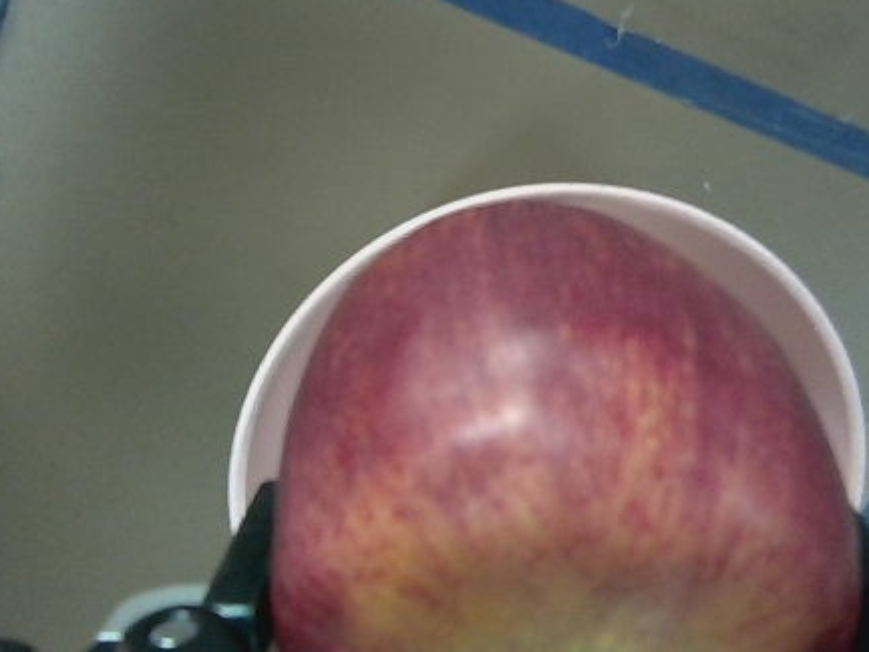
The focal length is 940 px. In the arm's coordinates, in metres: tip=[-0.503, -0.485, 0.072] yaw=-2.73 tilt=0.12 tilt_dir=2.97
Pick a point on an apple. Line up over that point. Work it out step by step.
Apple: pixel (566, 544)
Going straight down, the gripper lands at: (540, 522)
Error right in the picture ≈ -0.004 m
Error up in the picture ≈ 0.023 m (measured in the arm's xy plane; from this camera angle, the point appears below the landing spot)
Picture right, in the arm's axes = (cos(yaw), sin(yaw)) = (cos(-2.73), sin(-2.73)) = (-0.916, -0.400)
Picture up, in the arm's axes = (-sin(yaw), cos(yaw)) = (0.400, -0.916)
Move = error right × picture right + error up × picture up = -0.004 × (-0.916, -0.400) + 0.023 × (0.400, -0.916) = (0.013, -0.019) m
Goal = tip + move = (-0.503, -0.485) + (0.013, -0.019) = (-0.490, -0.504) m
Length of the move = √(0.013² + (-0.019)²) = 0.023 m
Lined up already (within 0.02 m)? 0.023 ≥ 0.02, so no
